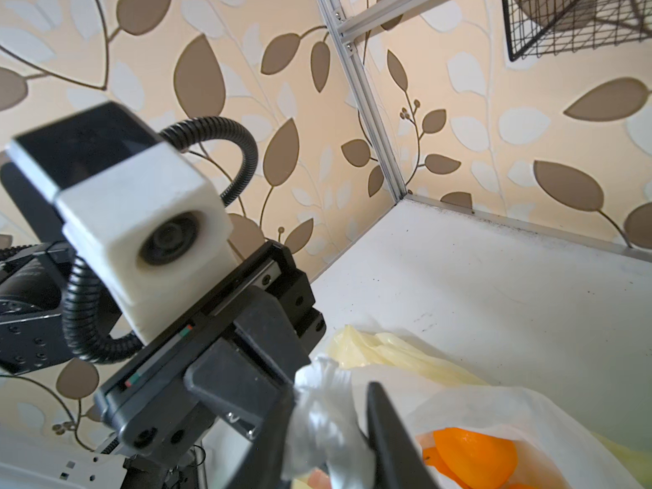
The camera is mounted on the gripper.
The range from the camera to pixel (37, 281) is 18 centimetres.
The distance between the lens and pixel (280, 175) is 69 centimetres.
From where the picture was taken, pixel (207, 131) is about 11 centimetres away.
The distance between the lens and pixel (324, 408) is 8 centimetres.
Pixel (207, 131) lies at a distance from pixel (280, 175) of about 60 centimetres.
